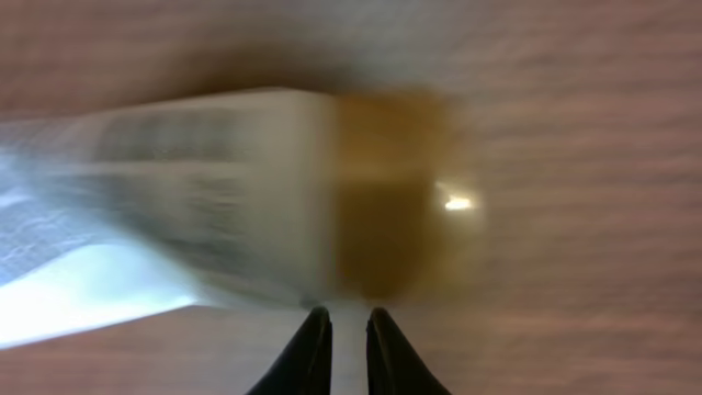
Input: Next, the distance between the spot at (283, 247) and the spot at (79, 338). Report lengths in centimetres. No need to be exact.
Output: 7 centimetres.
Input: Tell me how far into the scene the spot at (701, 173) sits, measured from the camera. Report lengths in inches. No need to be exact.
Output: 5 inches.
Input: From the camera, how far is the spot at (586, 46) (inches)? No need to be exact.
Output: 4 inches.
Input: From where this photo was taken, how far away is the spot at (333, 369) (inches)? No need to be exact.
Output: 5 inches.
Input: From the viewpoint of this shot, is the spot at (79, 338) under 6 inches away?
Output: Yes.
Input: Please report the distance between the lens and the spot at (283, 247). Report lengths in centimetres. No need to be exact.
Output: 10 centimetres.
